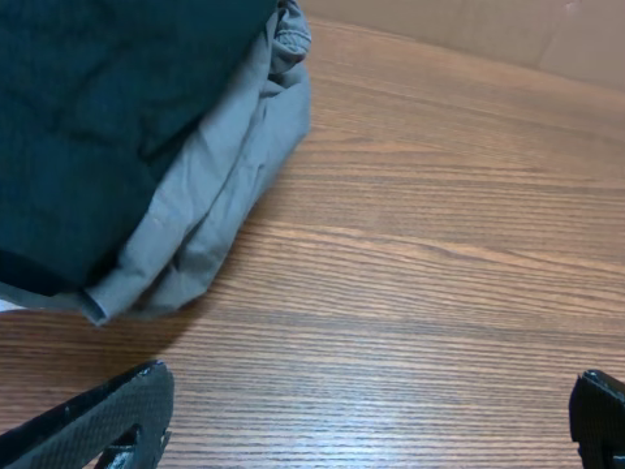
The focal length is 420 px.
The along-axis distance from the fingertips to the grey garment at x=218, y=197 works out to 106 millimeters.
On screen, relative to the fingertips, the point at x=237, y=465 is lower.
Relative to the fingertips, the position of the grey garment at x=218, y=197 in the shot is higher.
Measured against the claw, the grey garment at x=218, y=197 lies left.
